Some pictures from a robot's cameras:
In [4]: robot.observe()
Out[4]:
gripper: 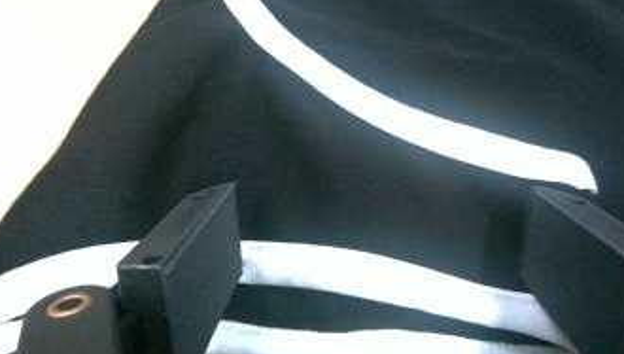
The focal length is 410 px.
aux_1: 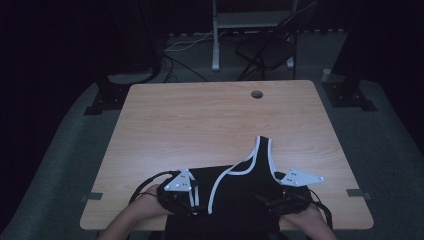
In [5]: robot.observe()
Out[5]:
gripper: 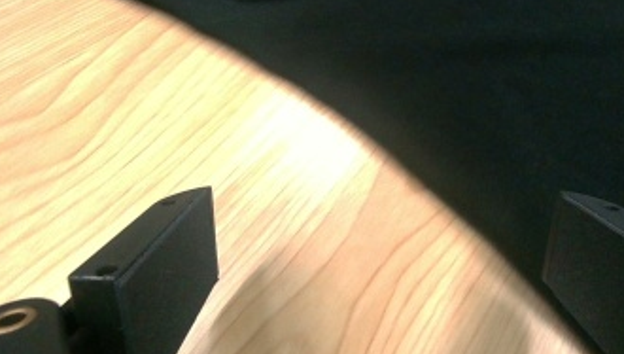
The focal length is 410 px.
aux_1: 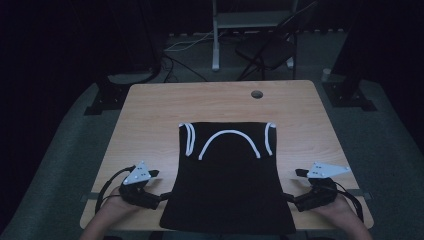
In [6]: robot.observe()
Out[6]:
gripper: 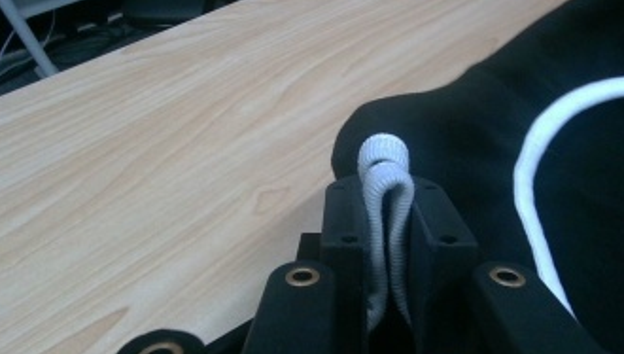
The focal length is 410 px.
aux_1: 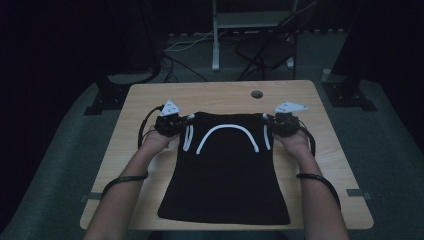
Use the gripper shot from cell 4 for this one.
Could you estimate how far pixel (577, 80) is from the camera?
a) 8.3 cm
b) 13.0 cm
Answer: b)
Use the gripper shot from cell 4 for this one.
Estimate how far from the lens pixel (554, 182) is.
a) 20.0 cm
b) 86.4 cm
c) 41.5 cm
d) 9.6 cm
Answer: d)
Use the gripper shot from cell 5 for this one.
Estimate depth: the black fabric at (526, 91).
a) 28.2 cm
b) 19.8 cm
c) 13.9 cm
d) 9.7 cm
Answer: c)
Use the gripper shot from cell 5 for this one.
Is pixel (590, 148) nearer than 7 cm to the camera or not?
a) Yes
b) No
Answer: b)
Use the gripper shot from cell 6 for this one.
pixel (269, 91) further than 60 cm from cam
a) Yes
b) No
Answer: b)
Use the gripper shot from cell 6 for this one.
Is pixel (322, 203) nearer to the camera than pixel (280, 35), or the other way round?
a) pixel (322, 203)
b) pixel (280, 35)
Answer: a)
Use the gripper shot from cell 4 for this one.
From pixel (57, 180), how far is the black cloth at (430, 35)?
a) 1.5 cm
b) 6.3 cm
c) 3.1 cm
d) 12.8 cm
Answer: d)
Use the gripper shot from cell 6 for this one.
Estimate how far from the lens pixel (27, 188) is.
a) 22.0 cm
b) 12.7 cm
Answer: a)
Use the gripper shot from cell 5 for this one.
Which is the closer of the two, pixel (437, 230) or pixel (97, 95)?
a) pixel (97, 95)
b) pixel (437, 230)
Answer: b)
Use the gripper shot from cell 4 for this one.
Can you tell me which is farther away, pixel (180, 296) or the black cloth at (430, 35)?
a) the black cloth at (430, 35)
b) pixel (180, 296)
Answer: a)
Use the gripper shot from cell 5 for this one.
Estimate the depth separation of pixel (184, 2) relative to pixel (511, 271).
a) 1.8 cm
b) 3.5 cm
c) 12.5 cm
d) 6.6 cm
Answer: d)
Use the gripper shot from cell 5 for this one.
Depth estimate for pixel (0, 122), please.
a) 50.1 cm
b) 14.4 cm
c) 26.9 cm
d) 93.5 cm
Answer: b)
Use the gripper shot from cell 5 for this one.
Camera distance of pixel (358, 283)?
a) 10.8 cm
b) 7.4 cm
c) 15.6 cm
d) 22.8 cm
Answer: a)
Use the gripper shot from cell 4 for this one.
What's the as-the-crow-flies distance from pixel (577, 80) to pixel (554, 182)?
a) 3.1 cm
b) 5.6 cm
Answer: b)
